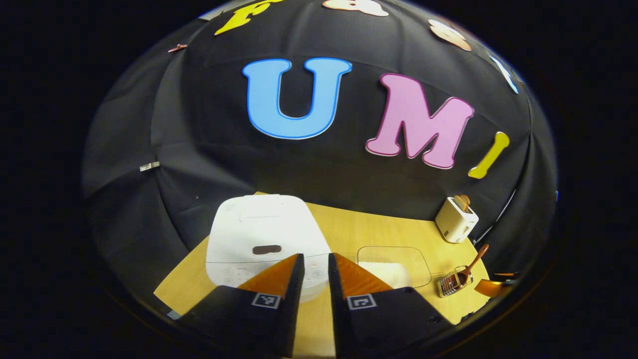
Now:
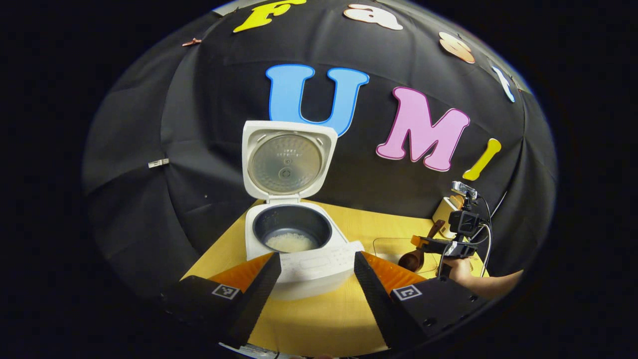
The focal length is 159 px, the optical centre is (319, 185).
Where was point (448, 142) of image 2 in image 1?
[450, 136]
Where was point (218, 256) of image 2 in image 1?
[201, 258]
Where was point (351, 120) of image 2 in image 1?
[335, 114]
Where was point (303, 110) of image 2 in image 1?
[281, 105]
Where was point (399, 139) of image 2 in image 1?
[392, 133]
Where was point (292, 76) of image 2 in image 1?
[268, 71]
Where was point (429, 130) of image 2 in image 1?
[427, 122]
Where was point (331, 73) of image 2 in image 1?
[308, 63]
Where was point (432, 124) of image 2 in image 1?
[430, 115]
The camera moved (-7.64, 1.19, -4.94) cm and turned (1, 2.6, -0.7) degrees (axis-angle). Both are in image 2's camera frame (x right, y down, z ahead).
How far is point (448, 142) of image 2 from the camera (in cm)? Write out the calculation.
In image 1: (450, 136)
Lens distortion: too large to triangulate
Depth ≈ 44.4 cm
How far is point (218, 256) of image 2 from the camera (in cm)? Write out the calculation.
In image 1: (201, 258)
Lens distortion: too large to triangulate
Depth ≈ 37.3 cm
